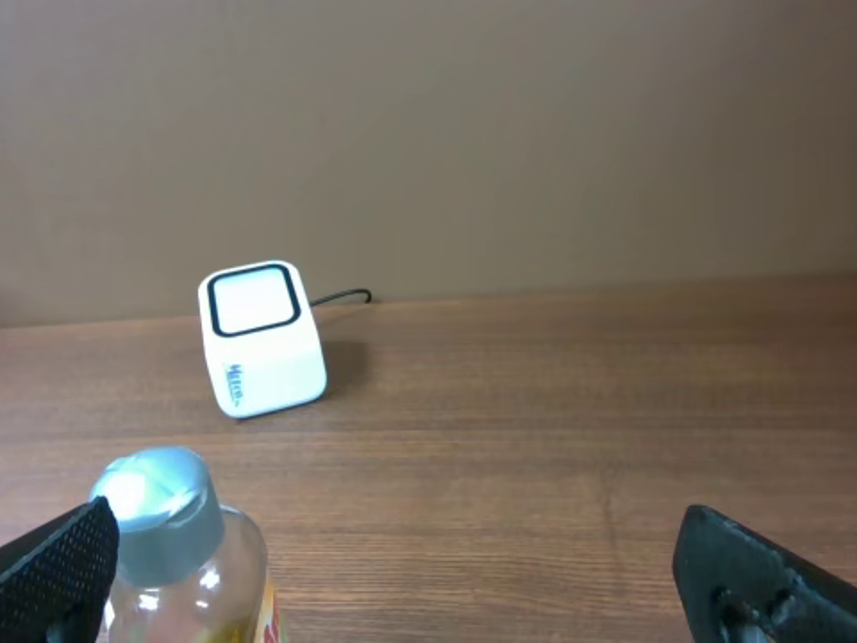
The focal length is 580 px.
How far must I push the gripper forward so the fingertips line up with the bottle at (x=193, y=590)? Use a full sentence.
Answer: The gripper's remaining advance to be level with the bottle at (x=193, y=590) is 39 millimetres.
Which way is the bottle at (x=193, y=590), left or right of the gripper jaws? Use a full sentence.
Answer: From the hand's current position, the bottle at (x=193, y=590) is to the left.
